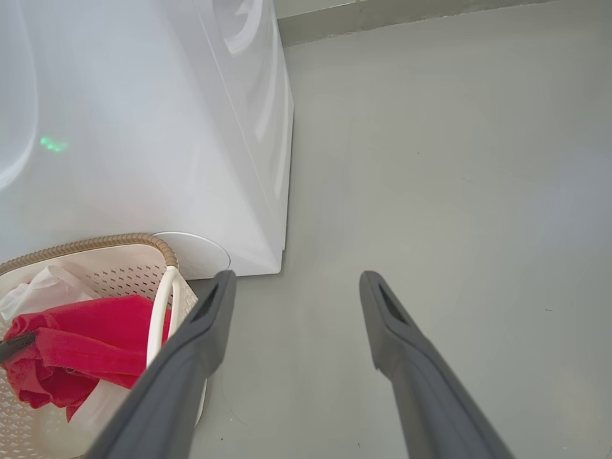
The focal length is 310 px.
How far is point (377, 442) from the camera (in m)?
0.294
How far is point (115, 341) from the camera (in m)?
0.331
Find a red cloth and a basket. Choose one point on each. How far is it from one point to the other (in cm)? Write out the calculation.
Red cloth: pixel (87, 348), depth ≈ 28.8 cm
Basket: pixel (124, 265), depth ≈ 37.5 cm
Difference across the image ≈ 6.8 cm
Depth difference = 37.5 - 28.8 = 8.7 cm
Total distance = sqrt(difference across the image^2 + depth difference^2) = sqrt(6.8^2 + 8.7^2) = 11.0 cm
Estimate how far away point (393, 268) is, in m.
0.397
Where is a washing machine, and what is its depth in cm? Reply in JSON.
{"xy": [90, 123], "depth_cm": 23.7}
